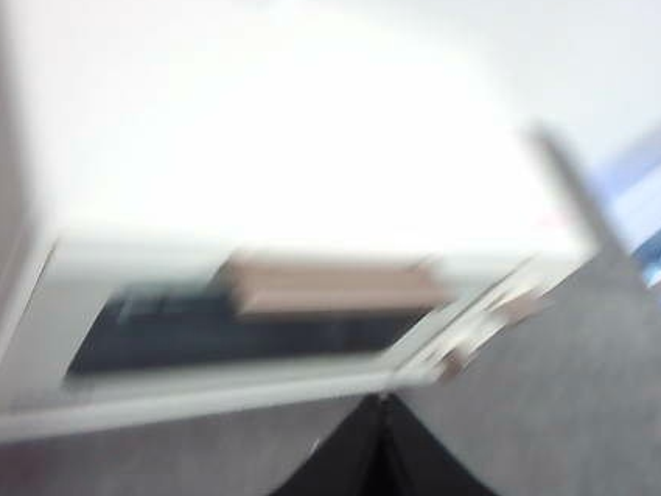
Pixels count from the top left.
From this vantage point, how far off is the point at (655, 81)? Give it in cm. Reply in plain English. 106.3 cm, roughly.
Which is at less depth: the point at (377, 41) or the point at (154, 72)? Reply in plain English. the point at (154, 72)
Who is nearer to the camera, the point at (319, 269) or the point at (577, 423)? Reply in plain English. The point at (319, 269) is closest.
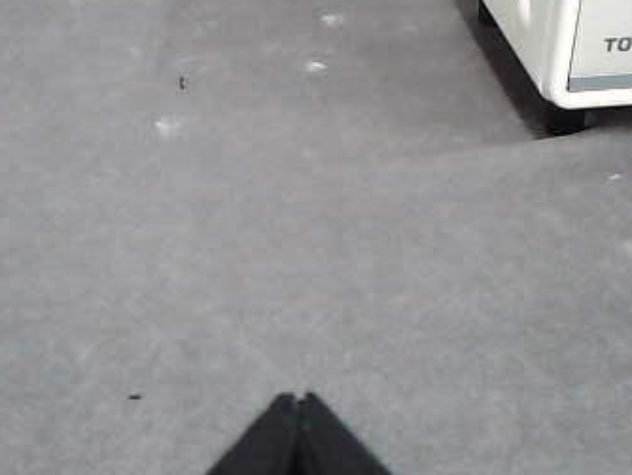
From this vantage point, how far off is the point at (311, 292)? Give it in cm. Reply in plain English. 32.2 cm, roughly.
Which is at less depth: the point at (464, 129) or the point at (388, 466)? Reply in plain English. the point at (388, 466)
